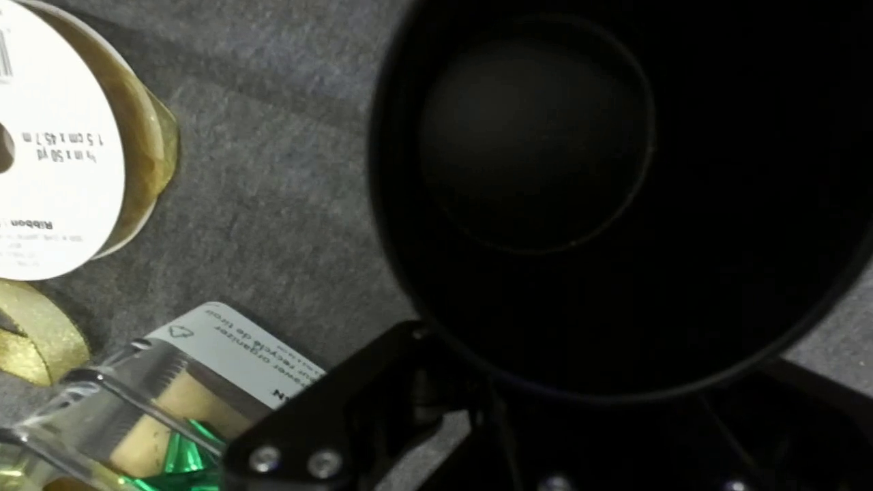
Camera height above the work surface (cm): 18.7
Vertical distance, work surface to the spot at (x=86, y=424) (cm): 8.4
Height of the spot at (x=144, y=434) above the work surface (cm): 7.6
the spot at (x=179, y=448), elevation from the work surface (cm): 7.3
